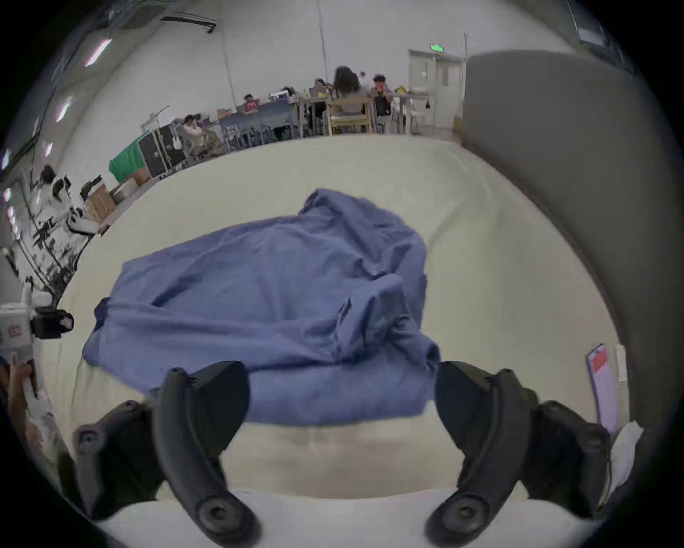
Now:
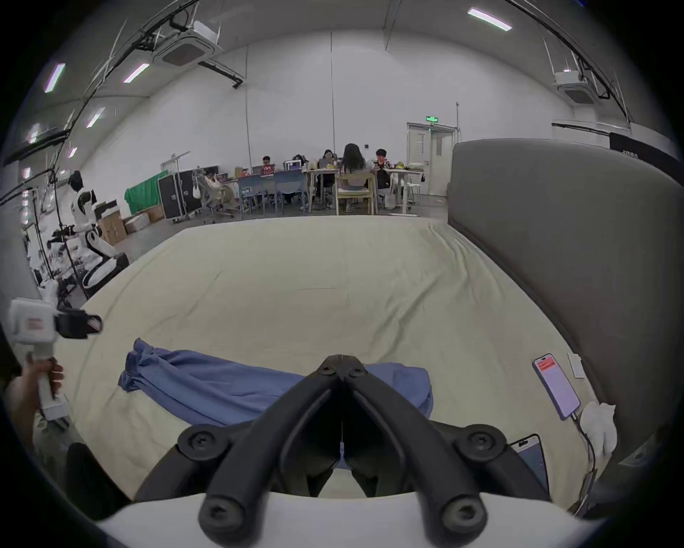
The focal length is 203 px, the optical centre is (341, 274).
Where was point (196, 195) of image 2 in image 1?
[177, 146]
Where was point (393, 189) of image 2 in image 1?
[394, 117]
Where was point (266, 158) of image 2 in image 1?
[248, 96]
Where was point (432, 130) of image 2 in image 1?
[437, 59]
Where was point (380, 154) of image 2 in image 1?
[379, 80]
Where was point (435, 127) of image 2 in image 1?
[440, 55]
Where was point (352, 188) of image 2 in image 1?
[347, 115]
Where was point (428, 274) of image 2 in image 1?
[445, 200]
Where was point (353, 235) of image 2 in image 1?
[339, 154]
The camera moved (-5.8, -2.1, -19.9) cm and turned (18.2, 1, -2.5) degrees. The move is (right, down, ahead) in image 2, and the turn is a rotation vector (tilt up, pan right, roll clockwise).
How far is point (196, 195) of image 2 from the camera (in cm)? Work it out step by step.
Same point in image 1: (177, 146)
Lens distortion: too large to triangulate
Estimated depth ~ 306.8 cm
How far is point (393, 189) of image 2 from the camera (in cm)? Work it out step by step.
Same point in image 1: (394, 117)
Lens distortion: too large to triangulate
Estimated depth ~ 407.4 cm
